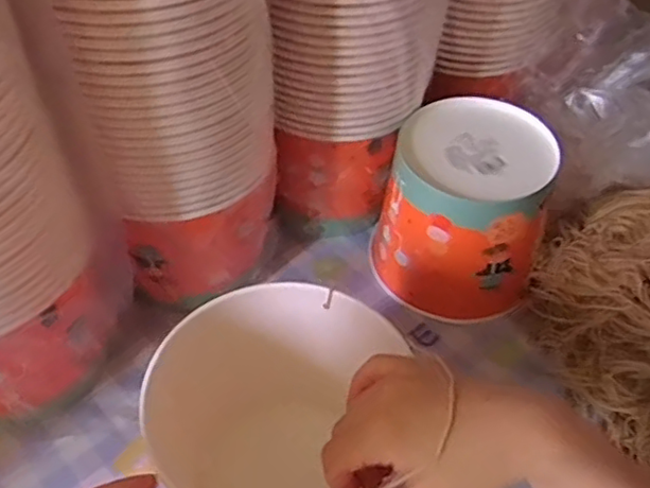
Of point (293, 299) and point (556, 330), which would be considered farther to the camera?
point (556, 330)

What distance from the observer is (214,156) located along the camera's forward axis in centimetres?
45.1

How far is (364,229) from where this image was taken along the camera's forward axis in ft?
2.194

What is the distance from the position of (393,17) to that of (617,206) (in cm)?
28.5

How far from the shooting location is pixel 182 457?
442 millimetres

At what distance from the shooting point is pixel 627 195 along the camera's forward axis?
0.613m

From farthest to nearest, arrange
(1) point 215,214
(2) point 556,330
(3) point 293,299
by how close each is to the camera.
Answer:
1. (2) point 556,330
2. (1) point 215,214
3. (3) point 293,299

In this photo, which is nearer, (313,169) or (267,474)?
(267,474)

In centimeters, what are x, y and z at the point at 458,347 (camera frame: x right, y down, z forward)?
(12.0, 9.3, 57.3)

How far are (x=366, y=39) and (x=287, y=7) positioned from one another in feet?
0.202

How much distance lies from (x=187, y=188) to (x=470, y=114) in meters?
0.265

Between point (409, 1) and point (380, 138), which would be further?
point (380, 138)

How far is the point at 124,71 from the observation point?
1.254 feet

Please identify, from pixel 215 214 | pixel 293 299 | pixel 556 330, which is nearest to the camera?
pixel 293 299

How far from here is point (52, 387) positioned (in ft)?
1.582

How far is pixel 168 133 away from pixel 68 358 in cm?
18.6

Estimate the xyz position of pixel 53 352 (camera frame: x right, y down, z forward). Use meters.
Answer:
(-0.193, 0.077, 0.458)

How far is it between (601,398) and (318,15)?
0.366 metres

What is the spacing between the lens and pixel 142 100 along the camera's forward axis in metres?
0.399

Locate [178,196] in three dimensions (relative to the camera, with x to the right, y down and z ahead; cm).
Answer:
(-10.3, -3.3, 45.8)

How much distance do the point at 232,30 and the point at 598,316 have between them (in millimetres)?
358

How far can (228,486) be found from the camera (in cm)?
45.9

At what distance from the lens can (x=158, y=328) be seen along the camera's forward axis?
0.571 meters
